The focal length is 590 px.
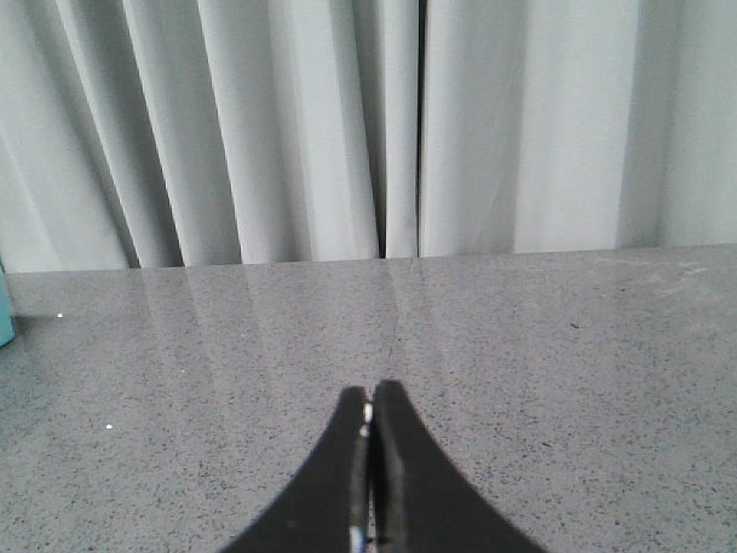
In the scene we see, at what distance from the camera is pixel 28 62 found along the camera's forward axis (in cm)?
73.3

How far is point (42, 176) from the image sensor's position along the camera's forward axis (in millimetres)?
787

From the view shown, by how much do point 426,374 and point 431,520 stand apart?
1.465ft

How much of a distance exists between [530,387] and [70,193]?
649 millimetres

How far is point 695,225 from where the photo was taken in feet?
2.351

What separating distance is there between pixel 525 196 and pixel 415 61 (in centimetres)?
21.2

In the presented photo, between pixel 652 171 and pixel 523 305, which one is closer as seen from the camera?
pixel 523 305

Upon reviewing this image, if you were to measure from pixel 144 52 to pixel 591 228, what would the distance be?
0.576m

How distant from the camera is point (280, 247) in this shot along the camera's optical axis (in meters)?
0.812

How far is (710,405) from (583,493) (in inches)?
5.39

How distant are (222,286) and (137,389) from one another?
222 millimetres

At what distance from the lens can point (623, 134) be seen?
0.662 metres

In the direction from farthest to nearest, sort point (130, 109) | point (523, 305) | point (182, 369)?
1. point (130, 109)
2. point (523, 305)
3. point (182, 369)

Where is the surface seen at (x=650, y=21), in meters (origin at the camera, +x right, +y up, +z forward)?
(0.292, 0.265, 0.618)

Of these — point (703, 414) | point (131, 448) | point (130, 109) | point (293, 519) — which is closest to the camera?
point (293, 519)

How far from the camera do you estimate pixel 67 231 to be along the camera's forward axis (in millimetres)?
824

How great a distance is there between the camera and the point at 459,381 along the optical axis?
496 mm

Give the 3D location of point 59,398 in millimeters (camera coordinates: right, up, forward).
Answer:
(-275, -109, 538)

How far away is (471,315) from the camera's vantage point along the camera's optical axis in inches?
23.71

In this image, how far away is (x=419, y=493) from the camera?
0.076 metres

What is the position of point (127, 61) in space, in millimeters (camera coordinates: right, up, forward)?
(-304, 272, 754)

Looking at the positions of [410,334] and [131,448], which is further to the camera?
[410,334]

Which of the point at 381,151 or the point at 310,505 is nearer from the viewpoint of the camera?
the point at 310,505
